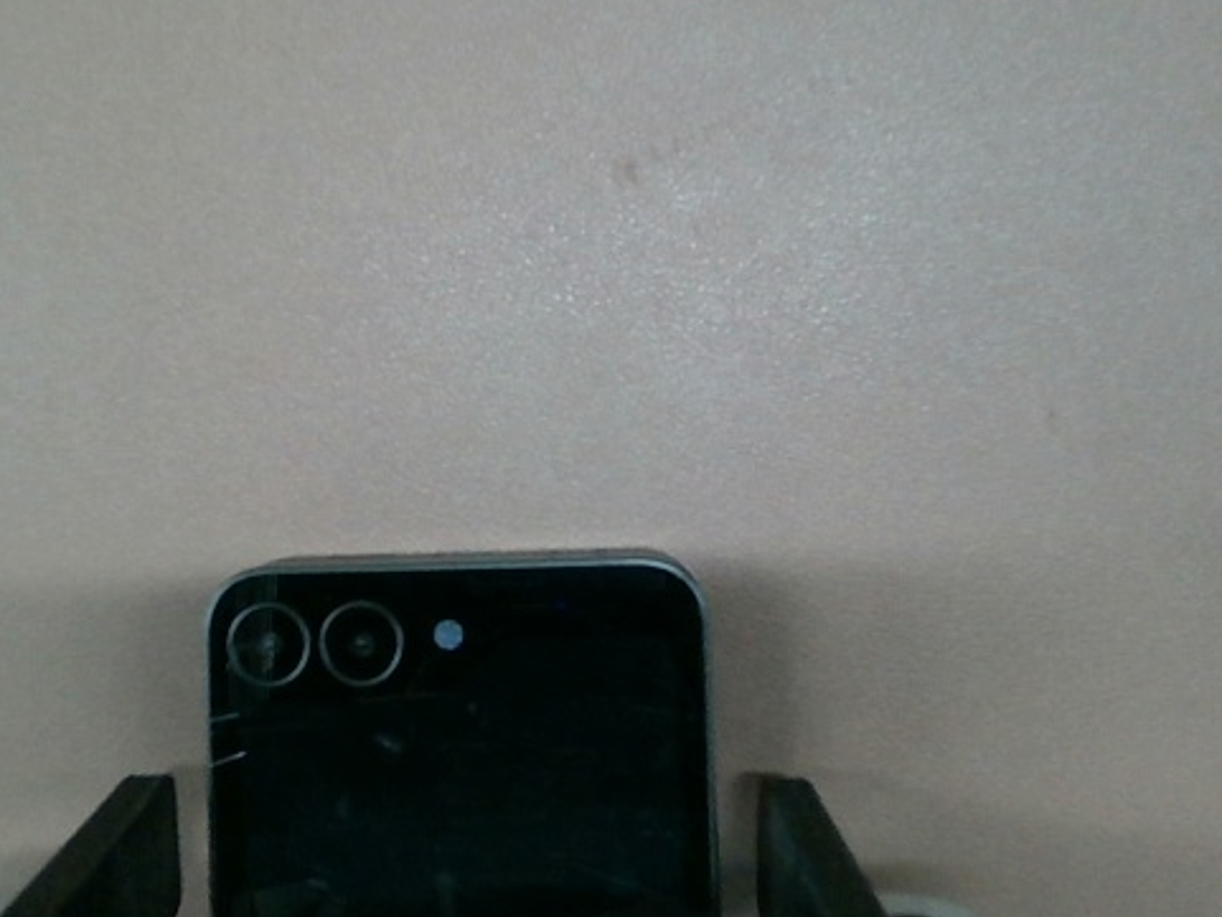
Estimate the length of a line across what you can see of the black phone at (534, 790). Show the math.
Physical size ≈ 6.8 cm
Opposite edges: (213, 794), (713, 788)
Size in the image = √((713 − 213)² + (794 − 788)²) = 500 px
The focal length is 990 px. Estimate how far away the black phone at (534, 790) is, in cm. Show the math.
Depth = focal length × physical size / size in the image = 990 × 6.8 / 500 = 13.5 cm
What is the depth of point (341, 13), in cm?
15.3
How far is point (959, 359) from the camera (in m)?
0.146
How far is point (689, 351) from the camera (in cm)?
14.9
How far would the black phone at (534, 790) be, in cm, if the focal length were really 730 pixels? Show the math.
Depth = focal length × physical size / size in the image = 730 × 6.8 / 500 = 9.9 cm
